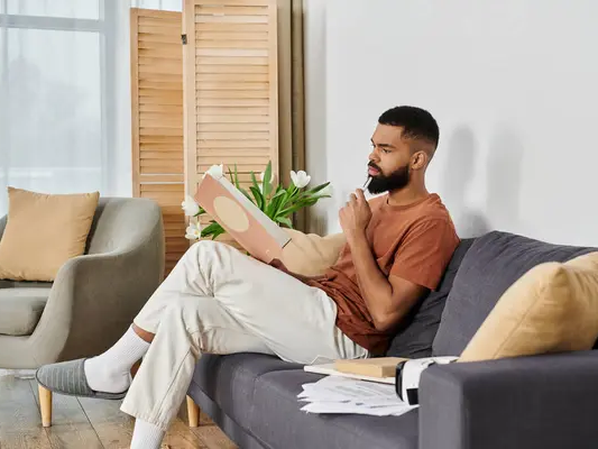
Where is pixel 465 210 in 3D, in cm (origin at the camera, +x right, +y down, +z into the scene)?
(55, -5, 312)

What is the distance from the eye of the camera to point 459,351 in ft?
7.46

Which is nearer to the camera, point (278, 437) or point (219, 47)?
point (278, 437)

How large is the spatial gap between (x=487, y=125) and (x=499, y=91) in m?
0.12

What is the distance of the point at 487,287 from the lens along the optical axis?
223 cm

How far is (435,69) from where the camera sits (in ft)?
10.8

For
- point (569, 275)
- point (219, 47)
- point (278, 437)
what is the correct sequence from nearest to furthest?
point (569, 275), point (278, 437), point (219, 47)

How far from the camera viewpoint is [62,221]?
4.46m

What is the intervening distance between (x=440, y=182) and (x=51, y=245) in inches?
78.8

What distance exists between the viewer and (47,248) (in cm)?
440

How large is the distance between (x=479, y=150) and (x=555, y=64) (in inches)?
19.7

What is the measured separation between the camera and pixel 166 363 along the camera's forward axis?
2603mm

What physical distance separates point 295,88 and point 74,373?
8.09ft

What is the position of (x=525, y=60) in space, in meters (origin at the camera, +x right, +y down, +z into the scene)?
(0.65, -0.47, 2.69)

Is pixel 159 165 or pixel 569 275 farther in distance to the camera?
pixel 159 165

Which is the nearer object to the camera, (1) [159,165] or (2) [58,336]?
(2) [58,336]

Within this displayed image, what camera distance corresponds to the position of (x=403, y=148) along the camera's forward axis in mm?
2851

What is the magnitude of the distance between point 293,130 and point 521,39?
8.09 ft

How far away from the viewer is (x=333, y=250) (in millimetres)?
3179

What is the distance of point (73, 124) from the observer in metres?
5.33

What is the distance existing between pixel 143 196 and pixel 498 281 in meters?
3.17

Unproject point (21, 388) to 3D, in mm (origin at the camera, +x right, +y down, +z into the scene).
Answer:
(-1297, 769, 4416)

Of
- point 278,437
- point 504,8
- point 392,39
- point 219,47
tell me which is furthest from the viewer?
point 219,47
